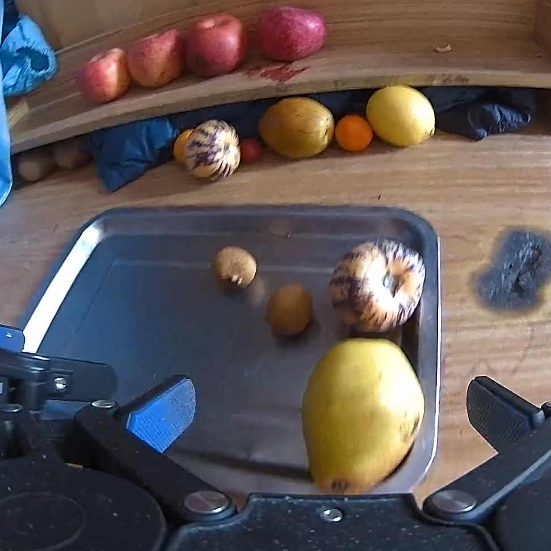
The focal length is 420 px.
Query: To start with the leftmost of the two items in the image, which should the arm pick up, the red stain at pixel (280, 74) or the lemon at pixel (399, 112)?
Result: The red stain
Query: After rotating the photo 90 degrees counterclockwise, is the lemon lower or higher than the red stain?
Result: Higher
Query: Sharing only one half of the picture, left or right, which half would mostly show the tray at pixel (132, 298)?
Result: Left
